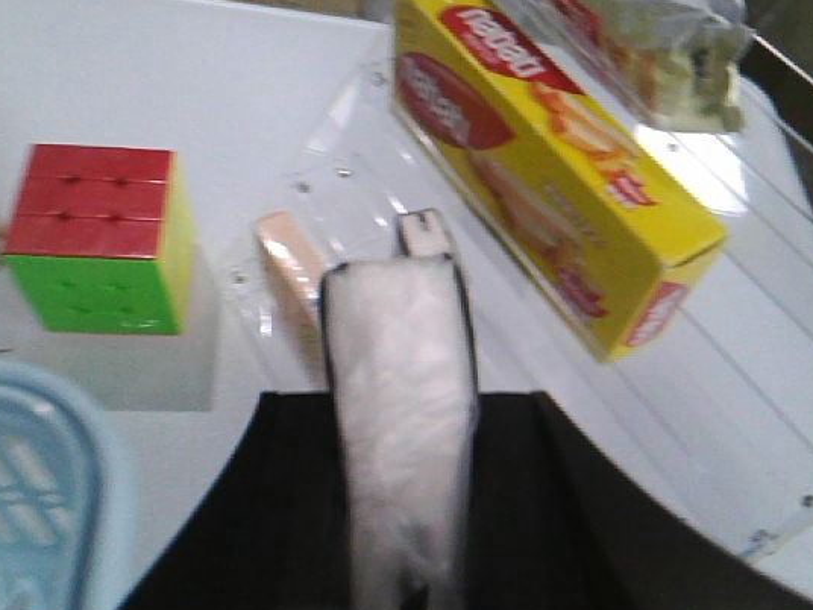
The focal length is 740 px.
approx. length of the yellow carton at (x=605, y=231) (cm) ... 20.1
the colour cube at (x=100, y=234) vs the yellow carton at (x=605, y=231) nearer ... yellow carton
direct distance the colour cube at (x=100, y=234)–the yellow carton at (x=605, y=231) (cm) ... 29.4
